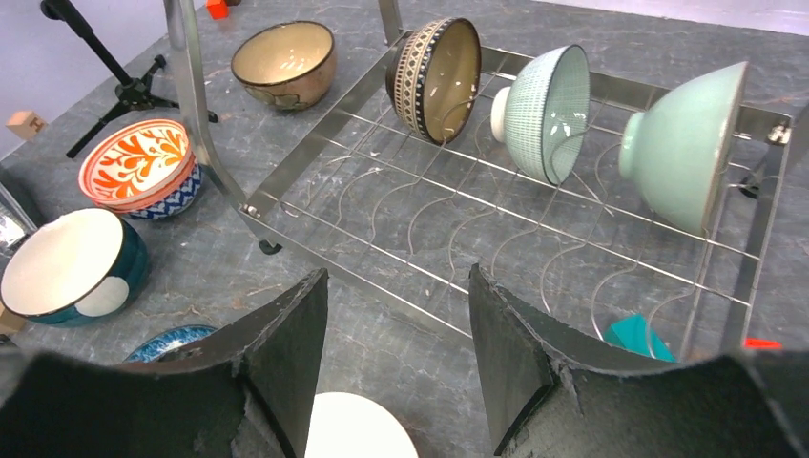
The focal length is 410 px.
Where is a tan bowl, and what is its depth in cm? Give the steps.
Position in the image: (284, 59)
Edge pixels: (235, 76), (336, 59)
Size in pixels = sqrt((336 - 235)^2 + (76 - 59)^2) = 102 px
Real size ≈ 12.7 cm
Distance from the camera = focal length * real size / size in pixels = 410 * 12.7 / 102 = 51.0 cm
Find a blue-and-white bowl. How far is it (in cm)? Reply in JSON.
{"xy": [76, 269], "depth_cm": 37.2}
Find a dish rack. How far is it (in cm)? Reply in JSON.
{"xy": [397, 209], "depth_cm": 42.1}
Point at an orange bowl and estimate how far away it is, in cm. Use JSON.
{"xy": [138, 159], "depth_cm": 46.3}
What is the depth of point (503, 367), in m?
0.098
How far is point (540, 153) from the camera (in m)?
0.308
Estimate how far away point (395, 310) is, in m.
0.359
